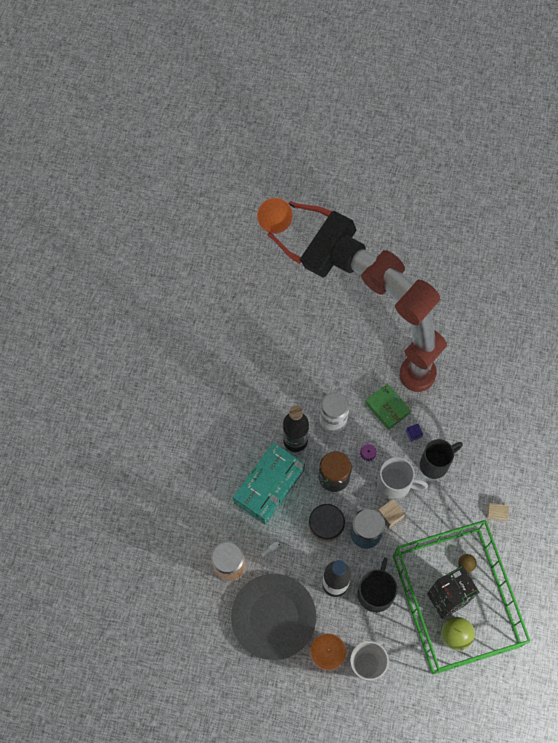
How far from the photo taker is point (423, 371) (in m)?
2.674

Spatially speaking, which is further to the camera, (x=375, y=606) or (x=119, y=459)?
(x=119, y=459)

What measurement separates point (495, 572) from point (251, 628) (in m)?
0.581

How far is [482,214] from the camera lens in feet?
9.604

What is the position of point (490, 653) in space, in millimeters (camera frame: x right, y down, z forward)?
(460, 616, 2453)

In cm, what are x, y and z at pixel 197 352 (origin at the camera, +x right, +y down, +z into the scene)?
(-20.2, -4.8, 280.7)

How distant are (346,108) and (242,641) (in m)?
1.435

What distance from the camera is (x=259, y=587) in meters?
2.598

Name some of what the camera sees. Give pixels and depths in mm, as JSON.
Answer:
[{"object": "plate", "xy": [273, 617], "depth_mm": 2582}, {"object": "can", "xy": [334, 412], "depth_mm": 2622}]

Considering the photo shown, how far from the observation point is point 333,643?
8.185ft

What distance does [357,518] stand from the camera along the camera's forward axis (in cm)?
254.9

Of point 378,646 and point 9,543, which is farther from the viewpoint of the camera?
point 9,543

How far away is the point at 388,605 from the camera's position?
2518 millimetres

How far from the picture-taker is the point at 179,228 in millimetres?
2923

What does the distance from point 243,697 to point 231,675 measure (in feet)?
0.186

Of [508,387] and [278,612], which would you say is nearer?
[278,612]

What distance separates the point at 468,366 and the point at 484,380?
0.175ft

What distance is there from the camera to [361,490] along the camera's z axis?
2683 mm
